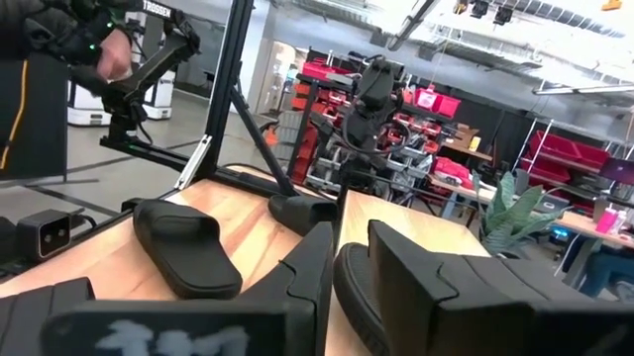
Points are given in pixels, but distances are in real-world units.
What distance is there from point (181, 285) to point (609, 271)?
3230 millimetres

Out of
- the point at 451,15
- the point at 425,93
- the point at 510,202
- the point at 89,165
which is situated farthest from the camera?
the point at 451,15

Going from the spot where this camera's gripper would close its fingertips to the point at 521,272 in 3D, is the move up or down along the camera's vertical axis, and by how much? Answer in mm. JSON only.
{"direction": "down", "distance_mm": 40}

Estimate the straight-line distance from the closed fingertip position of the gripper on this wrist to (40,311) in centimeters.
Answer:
28.5

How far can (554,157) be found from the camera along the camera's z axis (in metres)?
3.628

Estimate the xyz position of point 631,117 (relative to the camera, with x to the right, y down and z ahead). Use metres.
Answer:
(4.160, -0.822, 4.201)

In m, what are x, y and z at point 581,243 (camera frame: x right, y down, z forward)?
(2.099, 0.517, 2.513)

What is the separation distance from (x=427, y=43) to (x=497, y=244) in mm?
4625

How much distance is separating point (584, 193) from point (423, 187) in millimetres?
2477

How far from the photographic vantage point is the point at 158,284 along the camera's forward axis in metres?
0.399

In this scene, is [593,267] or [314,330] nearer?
[314,330]

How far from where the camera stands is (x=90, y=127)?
3569mm

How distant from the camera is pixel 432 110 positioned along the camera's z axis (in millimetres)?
2201

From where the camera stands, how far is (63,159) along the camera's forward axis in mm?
2356

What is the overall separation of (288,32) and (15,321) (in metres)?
5.105

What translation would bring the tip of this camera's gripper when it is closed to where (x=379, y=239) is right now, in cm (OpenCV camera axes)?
(0.7, -0.1, -1.9)

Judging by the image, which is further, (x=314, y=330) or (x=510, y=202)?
(x=510, y=202)

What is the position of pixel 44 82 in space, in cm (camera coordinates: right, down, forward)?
(-182.1, -64.1, 209.5)

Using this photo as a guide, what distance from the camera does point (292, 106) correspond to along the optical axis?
282.0cm

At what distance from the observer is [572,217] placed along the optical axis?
236.0 cm

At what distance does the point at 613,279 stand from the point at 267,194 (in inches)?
119.77

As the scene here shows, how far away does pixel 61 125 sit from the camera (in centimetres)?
227.7

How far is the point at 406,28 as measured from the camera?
4.600 metres

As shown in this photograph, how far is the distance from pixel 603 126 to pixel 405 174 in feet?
12.680

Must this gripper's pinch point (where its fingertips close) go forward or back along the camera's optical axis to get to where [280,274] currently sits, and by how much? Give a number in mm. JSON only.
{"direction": "back", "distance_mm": 42}

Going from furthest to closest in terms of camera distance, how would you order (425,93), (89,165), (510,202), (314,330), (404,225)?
1. (89,165)
2. (425,93)
3. (510,202)
4. (404,225)
5. (314,330)

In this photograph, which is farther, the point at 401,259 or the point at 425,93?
the point at 425,93
